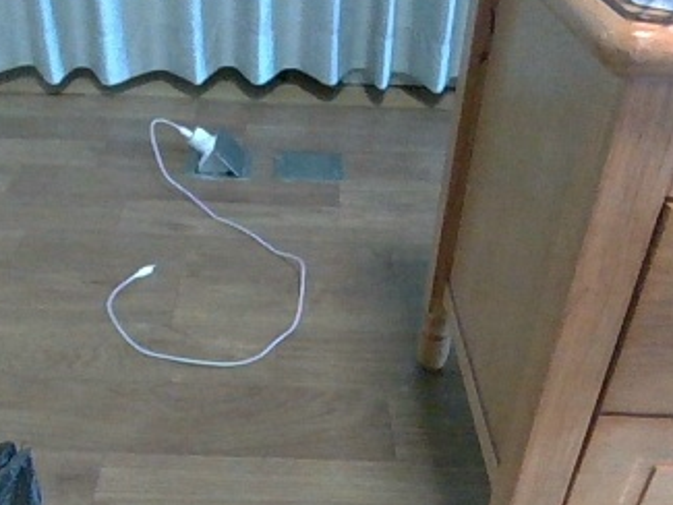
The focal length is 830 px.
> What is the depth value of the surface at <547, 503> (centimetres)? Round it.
58
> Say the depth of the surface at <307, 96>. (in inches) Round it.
72
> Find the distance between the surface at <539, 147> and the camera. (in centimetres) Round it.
57
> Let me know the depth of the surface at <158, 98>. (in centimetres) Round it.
175
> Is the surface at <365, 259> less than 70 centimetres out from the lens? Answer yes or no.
No.
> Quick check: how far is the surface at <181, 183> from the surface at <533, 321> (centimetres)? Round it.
94
